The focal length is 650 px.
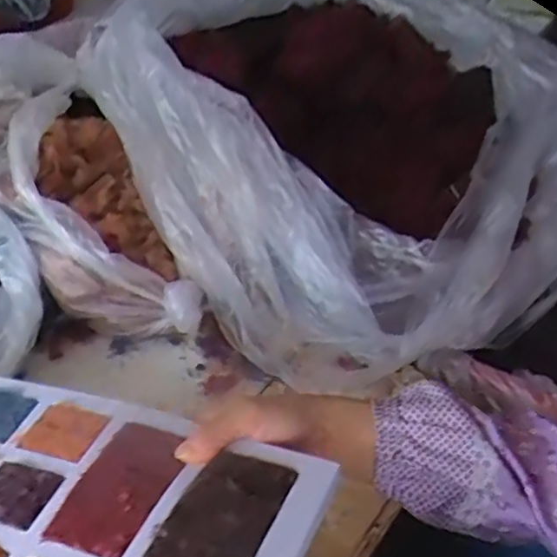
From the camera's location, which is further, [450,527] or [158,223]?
[158,223]

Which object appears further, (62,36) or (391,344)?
(62,36)

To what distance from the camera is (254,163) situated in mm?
631

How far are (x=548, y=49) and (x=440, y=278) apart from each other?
29.9cm

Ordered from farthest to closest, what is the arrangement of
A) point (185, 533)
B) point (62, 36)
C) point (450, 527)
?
1. point (62, 36)
2. point (450, 527)
3. point (185, 533)

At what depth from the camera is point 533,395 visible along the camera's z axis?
58.8 cm

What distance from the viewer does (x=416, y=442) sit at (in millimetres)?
407

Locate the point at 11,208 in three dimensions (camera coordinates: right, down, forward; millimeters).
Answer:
(-259, -68, 625)

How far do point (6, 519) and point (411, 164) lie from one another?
0.508 meters

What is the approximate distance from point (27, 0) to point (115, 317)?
75.2 cm

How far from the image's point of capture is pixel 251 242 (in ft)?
2.007

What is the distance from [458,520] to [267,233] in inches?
12.11

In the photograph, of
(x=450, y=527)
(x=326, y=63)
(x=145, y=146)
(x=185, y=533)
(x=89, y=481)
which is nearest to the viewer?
(x=185, y=533)

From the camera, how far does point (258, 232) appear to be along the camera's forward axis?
61.4 centimetres

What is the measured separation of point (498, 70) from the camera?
0.831m

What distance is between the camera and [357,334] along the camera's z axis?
1.918 ft

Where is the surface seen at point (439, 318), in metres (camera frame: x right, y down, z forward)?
(0.141, 0.037, 0.585)

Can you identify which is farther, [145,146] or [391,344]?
[145,146]

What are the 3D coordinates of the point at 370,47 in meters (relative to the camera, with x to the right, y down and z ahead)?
(0.107, -0.272, 0.823)

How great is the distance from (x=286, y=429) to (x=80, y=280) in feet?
1.025

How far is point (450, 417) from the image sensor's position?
0.408 meters

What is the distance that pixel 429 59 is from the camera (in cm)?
84.9
